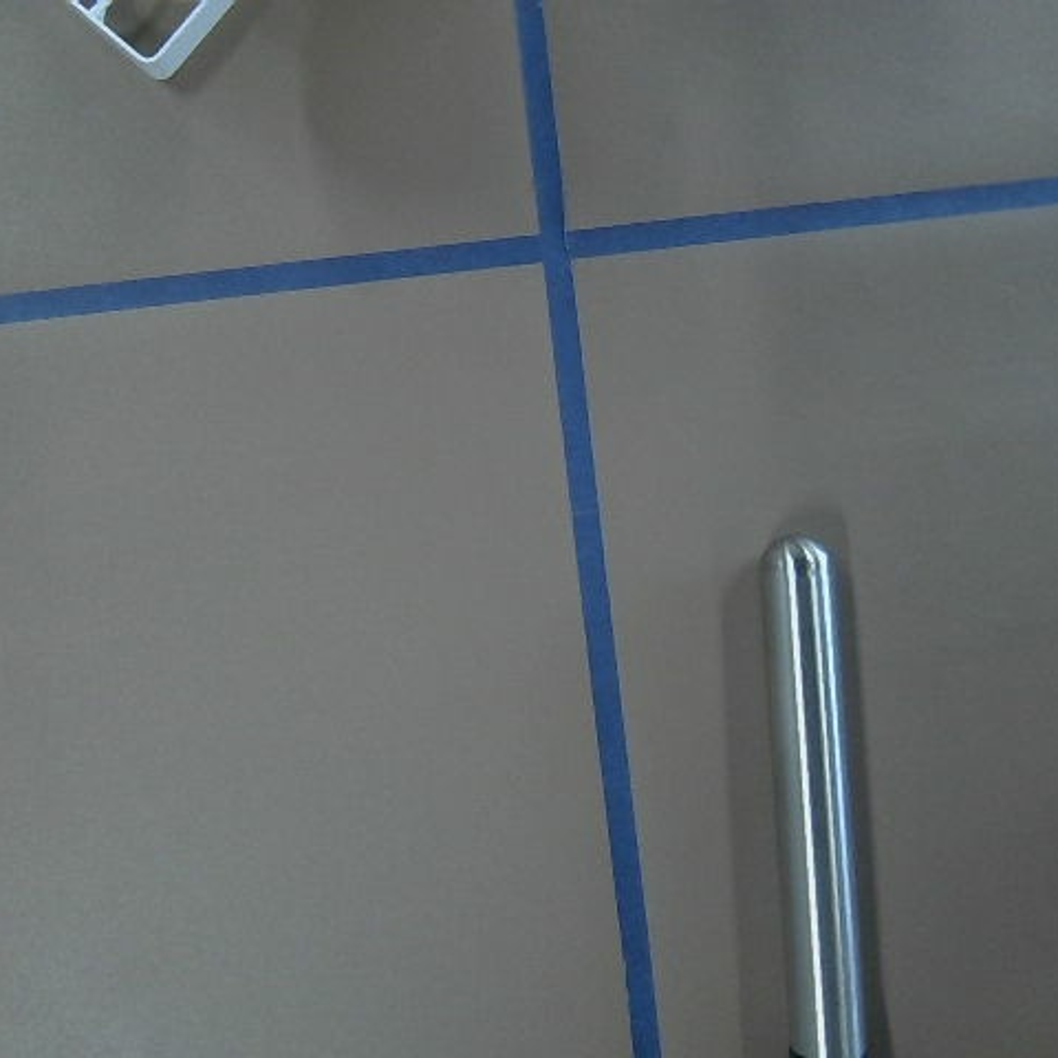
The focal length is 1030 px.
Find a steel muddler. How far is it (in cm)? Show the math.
Location: (814, 792)
Edges: (779, 800), (852, 796)
Size in pixels = sqrt((852 - 779)^2 + (800 - 796)^2) = 73 px
Physical size ≈ 2.5 cm
Distance from the camera = focal length * physical size / size in pixels = 1030 * 2.5 / 73 = 35.3 cm
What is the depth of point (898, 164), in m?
0.359
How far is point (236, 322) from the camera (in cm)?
35.6
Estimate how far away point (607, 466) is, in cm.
35.9
